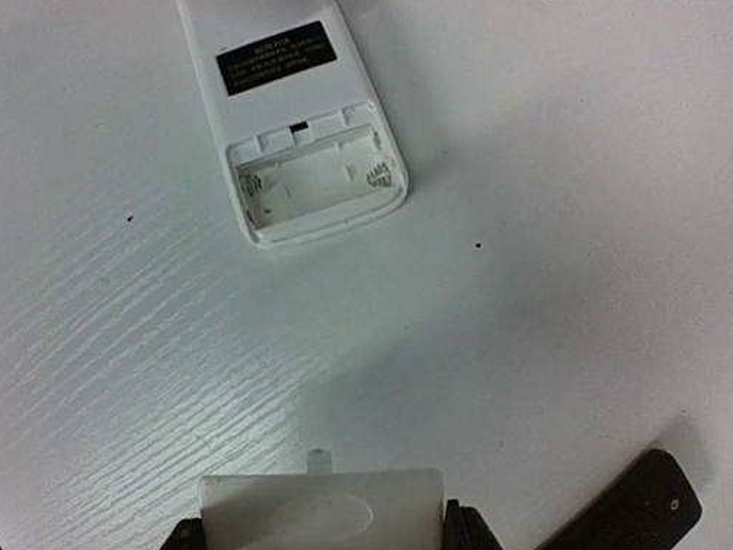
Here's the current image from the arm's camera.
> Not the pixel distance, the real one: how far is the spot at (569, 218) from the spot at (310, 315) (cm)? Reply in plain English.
The distance of the spot at (569, 218) from the spot at (310, 315) is about 9.6 cm.
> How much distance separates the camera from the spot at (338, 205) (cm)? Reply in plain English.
The camera's distance to the spot at (338, 205) comes out to 16.0 cm.
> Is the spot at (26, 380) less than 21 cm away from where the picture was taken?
Yes.
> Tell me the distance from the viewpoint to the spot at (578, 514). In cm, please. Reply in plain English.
Along the camera's viewing axis, the spot at (578, 514) is 15.7 cm out.
